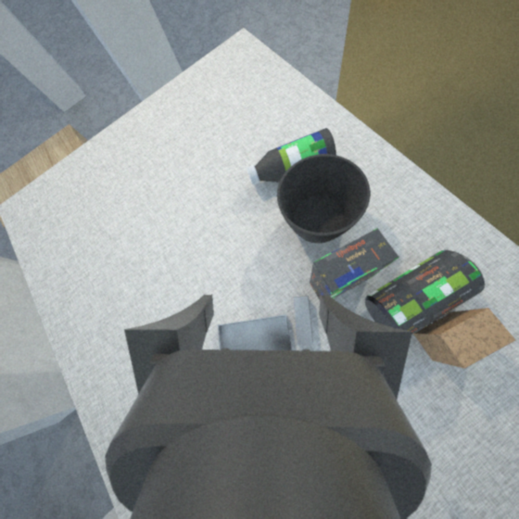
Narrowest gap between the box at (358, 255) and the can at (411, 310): 0.017 m
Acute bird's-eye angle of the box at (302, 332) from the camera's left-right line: 87°
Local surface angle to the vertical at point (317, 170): 11°
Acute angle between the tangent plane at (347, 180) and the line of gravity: 11°
